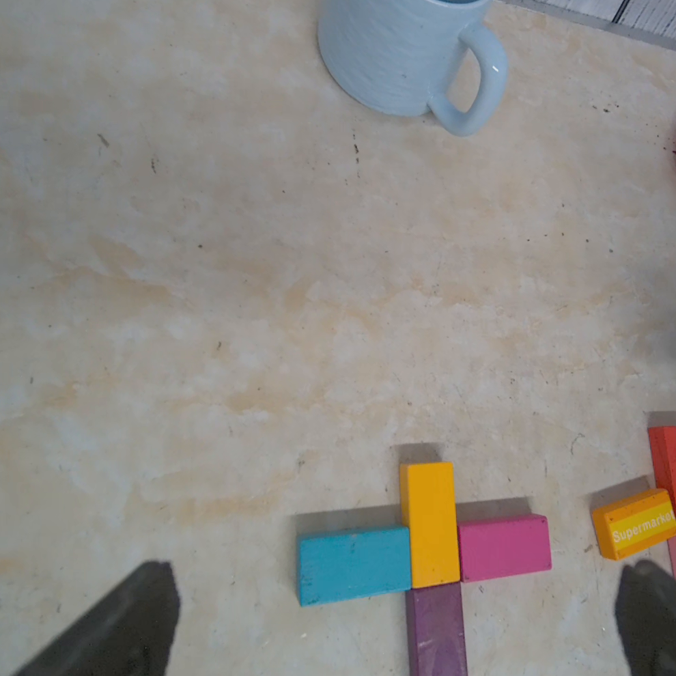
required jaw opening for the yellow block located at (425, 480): 1.1 inches
